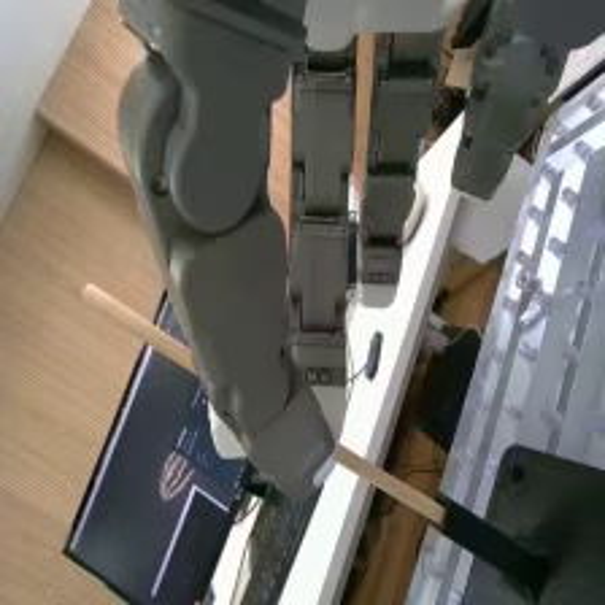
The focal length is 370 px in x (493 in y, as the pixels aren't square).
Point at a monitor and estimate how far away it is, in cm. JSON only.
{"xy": [155, 460], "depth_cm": 83.5}
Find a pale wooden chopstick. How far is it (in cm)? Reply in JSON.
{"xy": [384, 482], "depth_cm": 13.5}
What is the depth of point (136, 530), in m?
0.82
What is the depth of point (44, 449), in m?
2.36
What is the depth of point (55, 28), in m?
2.13
